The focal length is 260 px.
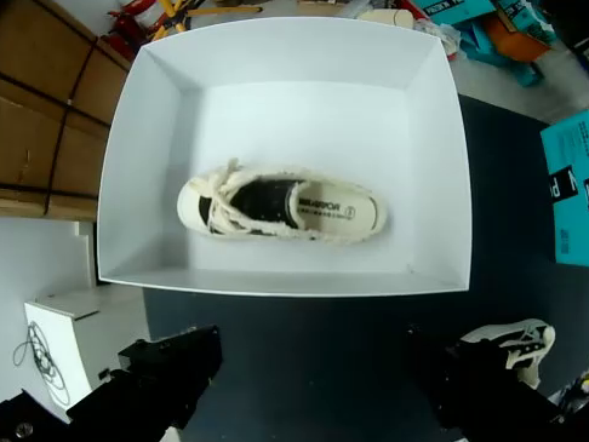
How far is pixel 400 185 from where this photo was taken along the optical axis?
0.340m

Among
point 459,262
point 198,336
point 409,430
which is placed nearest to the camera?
point 198,336

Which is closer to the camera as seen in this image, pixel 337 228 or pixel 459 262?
pixel 459 262

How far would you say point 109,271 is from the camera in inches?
8.89

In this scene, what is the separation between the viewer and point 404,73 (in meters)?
0.304

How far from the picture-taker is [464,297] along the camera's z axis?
1.053 feet

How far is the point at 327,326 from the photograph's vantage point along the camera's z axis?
0.331 m

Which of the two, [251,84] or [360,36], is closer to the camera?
[360,36]

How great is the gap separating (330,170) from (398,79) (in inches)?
7.17

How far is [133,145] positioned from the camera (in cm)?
26.8

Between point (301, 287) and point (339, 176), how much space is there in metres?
0.181

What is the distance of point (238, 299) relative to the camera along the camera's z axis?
341mm

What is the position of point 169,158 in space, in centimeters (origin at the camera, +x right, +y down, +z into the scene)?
(-19.9, -10.2, 36.2)

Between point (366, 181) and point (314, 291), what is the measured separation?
194 mm

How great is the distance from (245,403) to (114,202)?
0.348 m

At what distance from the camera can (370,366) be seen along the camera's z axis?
1.057 feet

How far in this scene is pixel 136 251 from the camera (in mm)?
286

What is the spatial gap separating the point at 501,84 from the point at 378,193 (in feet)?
5.710

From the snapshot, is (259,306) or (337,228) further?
(259,306)

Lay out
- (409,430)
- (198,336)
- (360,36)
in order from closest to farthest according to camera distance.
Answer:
(198,336) < (360,36) < (409,430)

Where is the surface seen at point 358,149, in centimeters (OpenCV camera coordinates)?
(8.9, -10.3, 34.7)

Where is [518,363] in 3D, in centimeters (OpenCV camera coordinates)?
(34.3, 21.4, 23.1)

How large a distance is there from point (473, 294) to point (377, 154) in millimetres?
268
